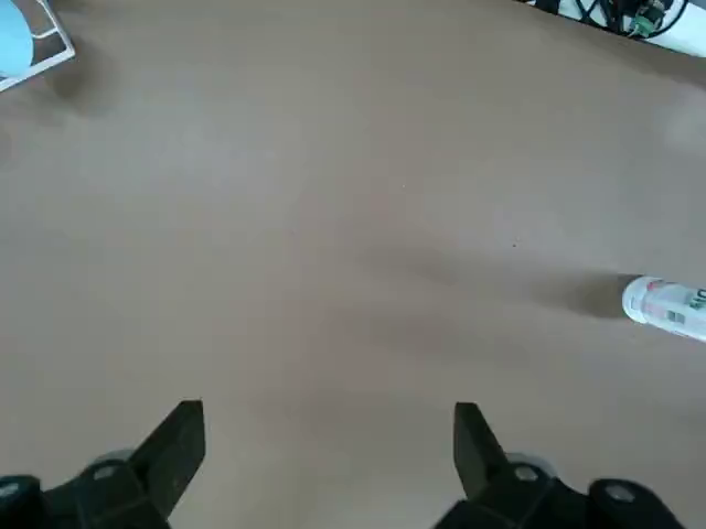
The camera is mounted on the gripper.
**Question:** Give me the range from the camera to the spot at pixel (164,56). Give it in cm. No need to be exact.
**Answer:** 52 cm

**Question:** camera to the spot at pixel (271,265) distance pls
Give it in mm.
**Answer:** 563 mm

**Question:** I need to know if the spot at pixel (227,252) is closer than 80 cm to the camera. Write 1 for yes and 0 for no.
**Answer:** 1

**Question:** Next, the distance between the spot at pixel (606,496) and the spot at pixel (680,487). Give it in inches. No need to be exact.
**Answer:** 31 in

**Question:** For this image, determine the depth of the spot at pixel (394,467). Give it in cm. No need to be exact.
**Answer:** 62 cm

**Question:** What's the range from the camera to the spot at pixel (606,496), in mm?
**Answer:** 89 mm

